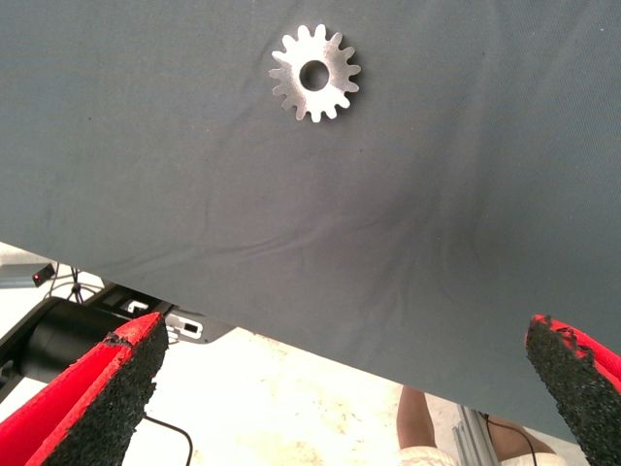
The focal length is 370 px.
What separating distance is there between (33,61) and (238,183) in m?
0.151

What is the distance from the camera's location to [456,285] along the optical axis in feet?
0.937

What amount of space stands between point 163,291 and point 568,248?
0.316m

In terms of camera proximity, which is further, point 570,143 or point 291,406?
point 291,406

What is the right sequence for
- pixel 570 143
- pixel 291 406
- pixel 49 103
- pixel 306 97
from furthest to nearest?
pixel 291 406 > pixel 49 103 > pixel 570 143 > pixel 306 97

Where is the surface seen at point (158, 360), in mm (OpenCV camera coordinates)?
(-39, 33, 91)

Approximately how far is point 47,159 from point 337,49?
0.741ft

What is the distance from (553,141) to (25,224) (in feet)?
1.286

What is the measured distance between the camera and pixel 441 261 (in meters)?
0.277

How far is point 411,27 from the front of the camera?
209 mm

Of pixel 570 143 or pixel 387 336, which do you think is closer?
pixel 570 143

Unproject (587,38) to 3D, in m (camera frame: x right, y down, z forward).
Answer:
(0.150, -0.105, 0.204)

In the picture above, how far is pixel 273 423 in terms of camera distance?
1766 millimetres

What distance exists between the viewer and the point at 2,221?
0.298 meters

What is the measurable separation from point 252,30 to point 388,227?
0.155 m

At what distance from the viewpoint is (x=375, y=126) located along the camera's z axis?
0.237 metres

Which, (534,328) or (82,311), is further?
(82,311)

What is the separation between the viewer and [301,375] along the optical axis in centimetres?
161.8

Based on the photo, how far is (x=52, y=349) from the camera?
21.27 inches

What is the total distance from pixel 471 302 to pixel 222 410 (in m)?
1.769

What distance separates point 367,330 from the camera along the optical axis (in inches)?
12.40

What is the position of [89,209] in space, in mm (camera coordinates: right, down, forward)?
(-175, -14, 285)

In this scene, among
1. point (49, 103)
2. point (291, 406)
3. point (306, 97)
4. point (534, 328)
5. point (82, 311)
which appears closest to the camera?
point (534, 328)
